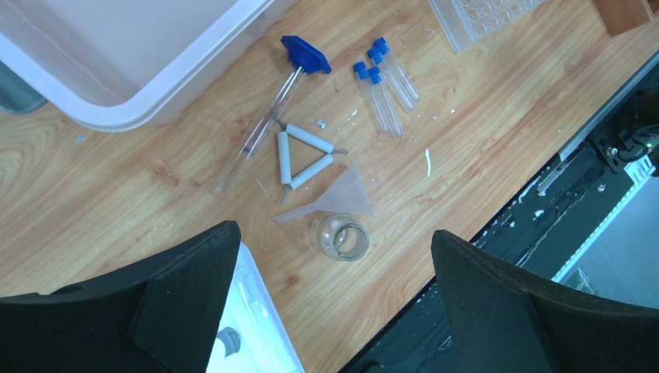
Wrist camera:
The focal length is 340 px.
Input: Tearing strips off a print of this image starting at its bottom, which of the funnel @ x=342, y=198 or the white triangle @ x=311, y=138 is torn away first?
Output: the funnel
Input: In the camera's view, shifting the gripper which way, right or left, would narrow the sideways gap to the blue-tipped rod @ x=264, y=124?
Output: left
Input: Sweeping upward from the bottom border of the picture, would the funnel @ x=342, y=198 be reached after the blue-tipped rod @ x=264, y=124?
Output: no
